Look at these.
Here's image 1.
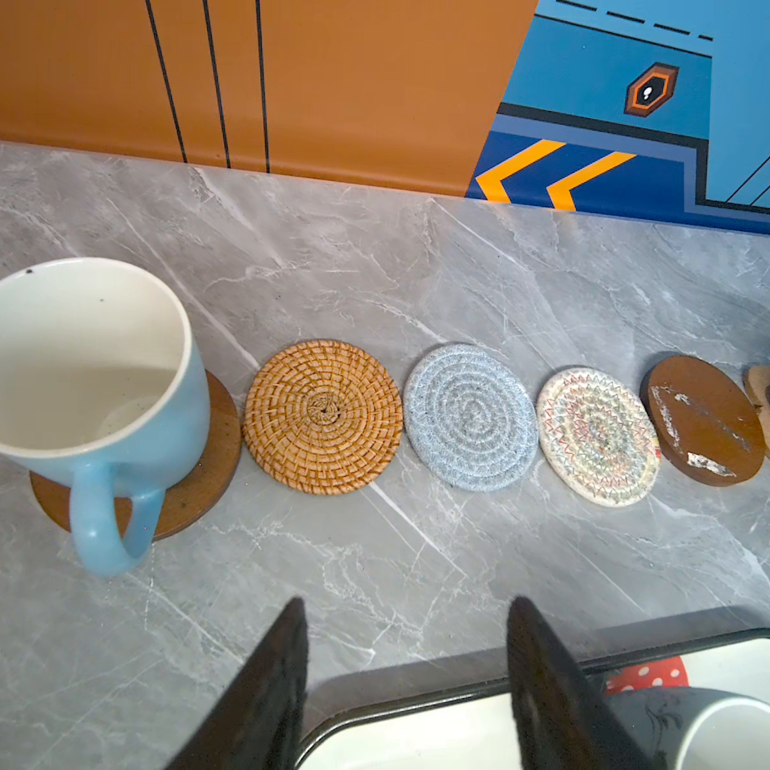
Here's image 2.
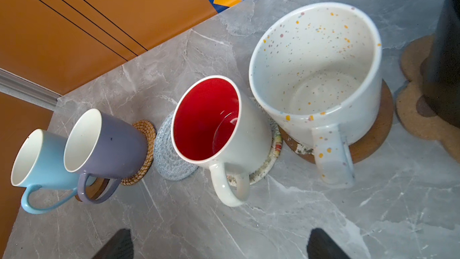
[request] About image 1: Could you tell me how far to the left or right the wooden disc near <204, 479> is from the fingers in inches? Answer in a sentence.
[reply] For the fingers to line up with the wooden disc near <204, 479>, the hand should shift 4.7 inches to the left.
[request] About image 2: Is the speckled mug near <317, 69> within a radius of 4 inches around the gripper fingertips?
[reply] no
